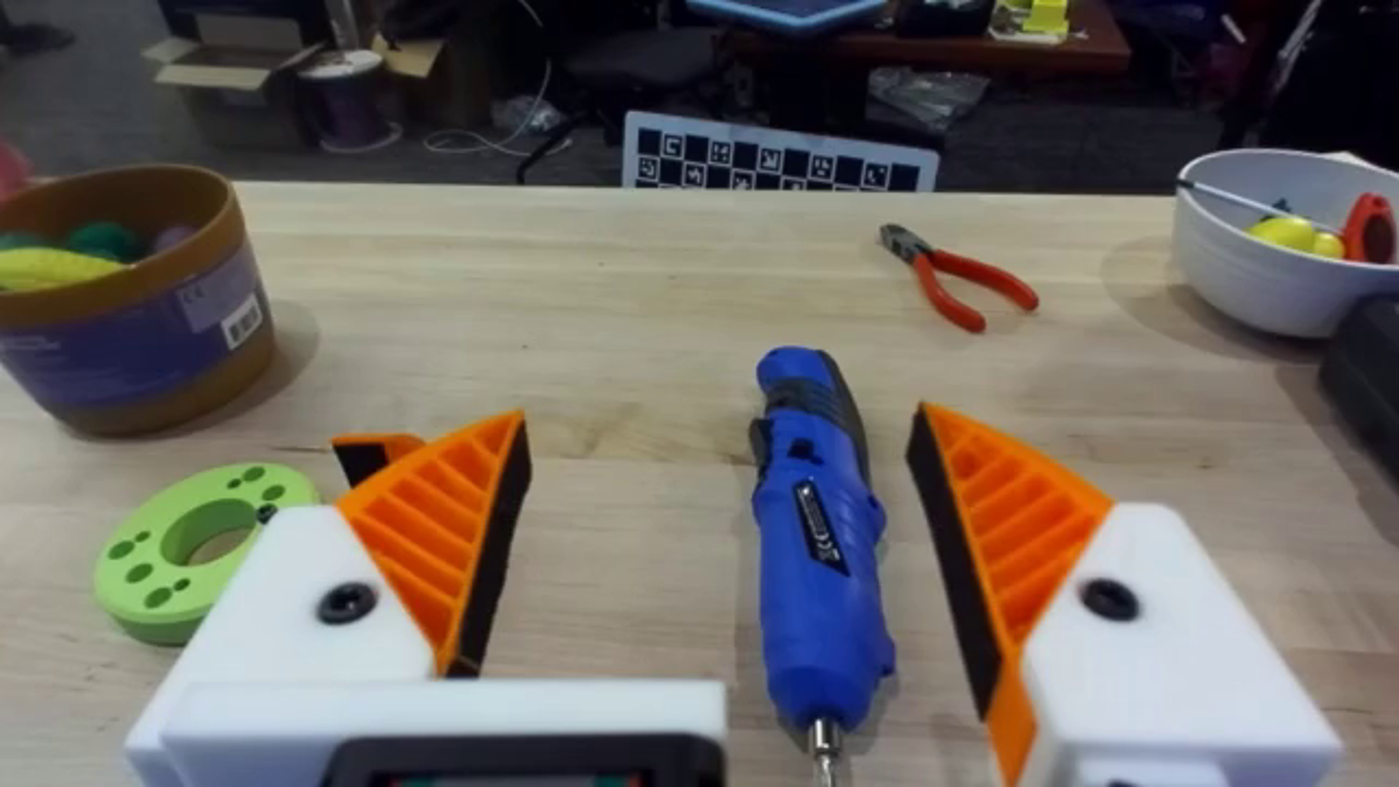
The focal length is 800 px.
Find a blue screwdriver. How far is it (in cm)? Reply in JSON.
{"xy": [827, 645], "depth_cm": 27.5}
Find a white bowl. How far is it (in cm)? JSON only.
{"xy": [1284, 291], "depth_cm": 43.7}
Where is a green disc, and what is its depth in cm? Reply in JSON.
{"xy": [178, 547], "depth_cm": 35.0}
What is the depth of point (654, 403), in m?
0.439
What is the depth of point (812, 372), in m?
0.401
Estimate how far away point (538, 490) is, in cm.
38.9
